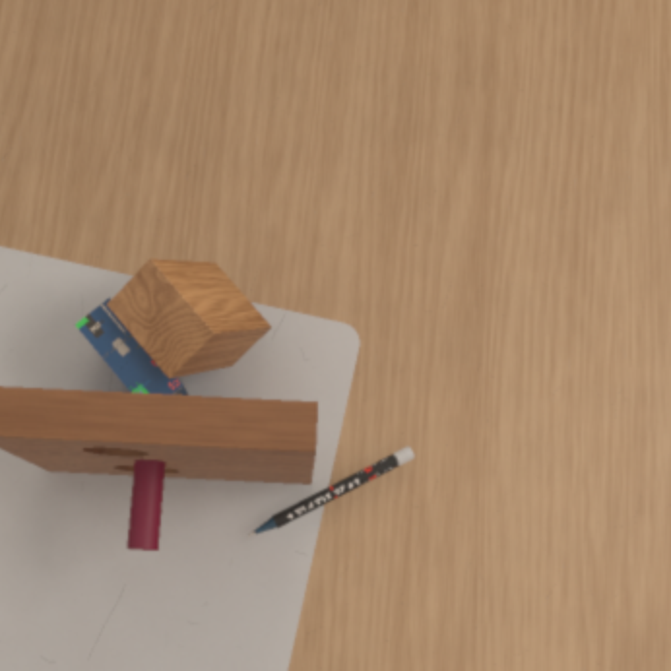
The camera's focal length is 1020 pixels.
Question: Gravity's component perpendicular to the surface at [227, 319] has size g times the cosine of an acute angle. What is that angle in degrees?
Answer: 65 degrees

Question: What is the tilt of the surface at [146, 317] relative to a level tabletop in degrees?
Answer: 25 degrees

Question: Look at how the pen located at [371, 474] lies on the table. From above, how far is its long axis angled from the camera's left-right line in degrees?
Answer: 27 degrees

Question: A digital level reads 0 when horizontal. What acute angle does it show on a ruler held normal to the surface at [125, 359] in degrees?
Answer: 90 degrees

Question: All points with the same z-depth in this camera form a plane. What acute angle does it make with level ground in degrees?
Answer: 14 degrees

